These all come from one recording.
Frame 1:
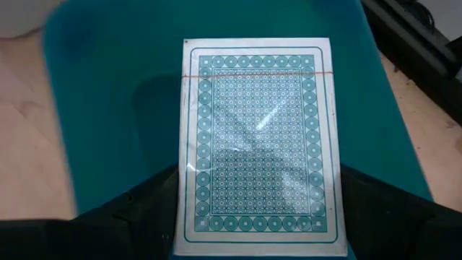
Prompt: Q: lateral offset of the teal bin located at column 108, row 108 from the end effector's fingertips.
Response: 0.088 meters to the left

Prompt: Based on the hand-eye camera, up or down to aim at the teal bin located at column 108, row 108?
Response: up

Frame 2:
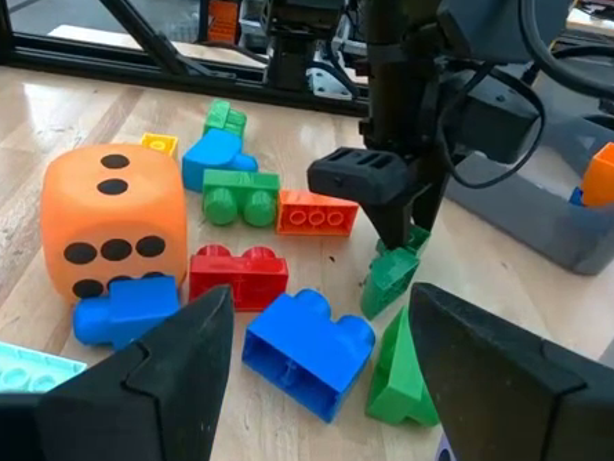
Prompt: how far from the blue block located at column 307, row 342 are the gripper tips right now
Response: 0.151 meters

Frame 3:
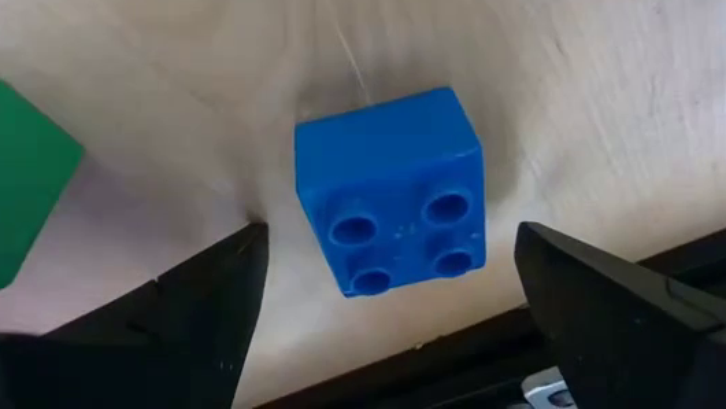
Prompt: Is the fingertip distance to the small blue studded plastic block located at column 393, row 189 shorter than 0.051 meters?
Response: yes

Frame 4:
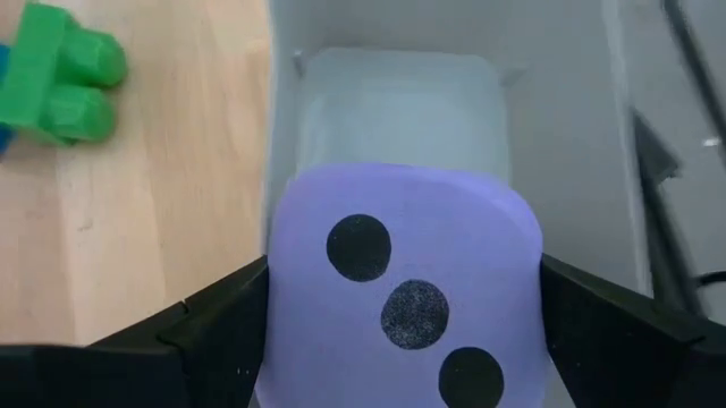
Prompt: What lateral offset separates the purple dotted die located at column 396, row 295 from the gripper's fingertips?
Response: 0.002 meters to the left

